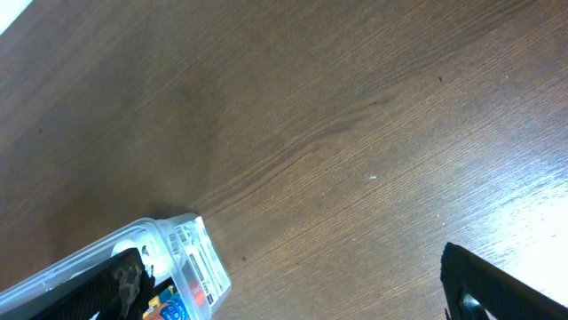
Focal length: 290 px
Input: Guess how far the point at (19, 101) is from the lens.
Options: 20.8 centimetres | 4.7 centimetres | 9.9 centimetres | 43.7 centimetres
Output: 43.7 centimetres
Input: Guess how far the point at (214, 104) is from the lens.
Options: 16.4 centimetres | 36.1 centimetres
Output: 36.1 centimetres
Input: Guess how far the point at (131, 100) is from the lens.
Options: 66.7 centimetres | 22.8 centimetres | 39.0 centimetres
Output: 39.0 centimetres
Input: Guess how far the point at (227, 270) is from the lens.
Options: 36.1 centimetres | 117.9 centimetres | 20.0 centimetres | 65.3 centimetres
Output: 36.1 centimetres
